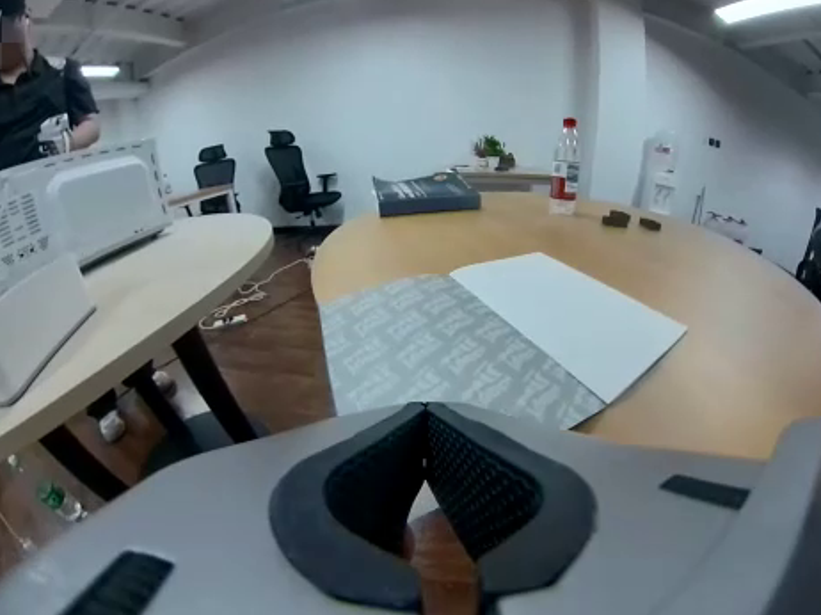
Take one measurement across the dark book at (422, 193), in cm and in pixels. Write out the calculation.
Actual size ≈ 24.4 cm
Endpoints: (378, 197), (474, 189)
Size in the image = √((474 − 378)² + (197 − 189)²) = 96 px
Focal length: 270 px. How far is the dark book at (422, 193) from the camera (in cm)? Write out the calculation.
Depth = focal length × actual size / size in the image = 270 × 24.4 / 96 = 68.6 cm
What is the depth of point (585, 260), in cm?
35.5
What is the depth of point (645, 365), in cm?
16.6
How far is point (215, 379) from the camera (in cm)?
55.2
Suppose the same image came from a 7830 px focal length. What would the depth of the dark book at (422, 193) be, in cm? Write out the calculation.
Depth = focal length × actual size / size in the image = 7830 × 24.4 / 96 = 1990.1 cm
